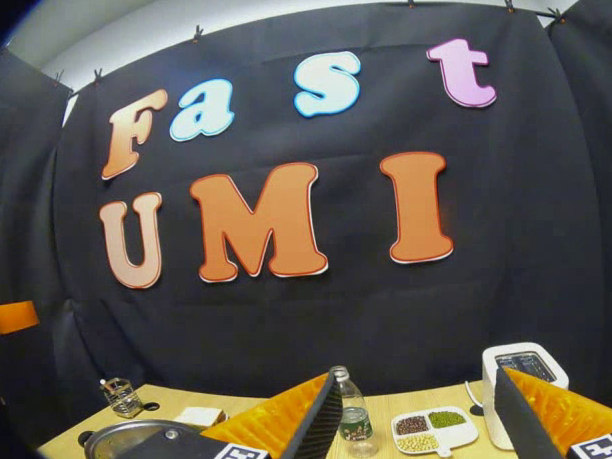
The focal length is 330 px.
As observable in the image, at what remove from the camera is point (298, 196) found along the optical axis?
79.1 centimetres

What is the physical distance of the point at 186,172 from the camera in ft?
2.755

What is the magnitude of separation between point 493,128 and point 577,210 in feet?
1.148

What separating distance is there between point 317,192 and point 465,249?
1.307 feet

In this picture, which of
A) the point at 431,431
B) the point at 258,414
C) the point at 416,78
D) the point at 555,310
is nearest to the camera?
the point at 258,414

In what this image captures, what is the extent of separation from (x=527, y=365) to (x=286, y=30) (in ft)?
3.784

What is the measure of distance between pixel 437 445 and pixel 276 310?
511 millimetres

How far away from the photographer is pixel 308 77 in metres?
0.820

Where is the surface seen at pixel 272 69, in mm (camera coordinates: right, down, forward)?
(-133, -517, 835)

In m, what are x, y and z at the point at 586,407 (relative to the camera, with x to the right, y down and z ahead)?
(0.087, 0.071, 0.061)

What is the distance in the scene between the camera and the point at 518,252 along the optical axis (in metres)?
0.676

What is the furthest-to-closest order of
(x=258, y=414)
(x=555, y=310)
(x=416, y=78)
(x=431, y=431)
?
1. (x=416, y=78)
2. (x=555, y=310)
3. (x=431, y=431)
4. (x=258, y=414)

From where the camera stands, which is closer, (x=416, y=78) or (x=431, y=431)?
(x=431, y=431)

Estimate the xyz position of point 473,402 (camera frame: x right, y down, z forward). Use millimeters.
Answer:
(320, 421, 518)

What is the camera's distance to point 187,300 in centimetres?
82.7

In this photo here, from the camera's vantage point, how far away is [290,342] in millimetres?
780

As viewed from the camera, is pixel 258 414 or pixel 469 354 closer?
pixel 258 414

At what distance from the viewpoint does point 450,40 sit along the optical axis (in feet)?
2.448

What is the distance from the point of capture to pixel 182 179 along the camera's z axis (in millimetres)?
839

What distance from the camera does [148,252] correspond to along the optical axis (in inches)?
32.81

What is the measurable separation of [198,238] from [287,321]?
33.3cm

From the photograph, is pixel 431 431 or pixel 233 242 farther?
pixel 233 242

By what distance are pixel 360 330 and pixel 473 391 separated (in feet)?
1.053
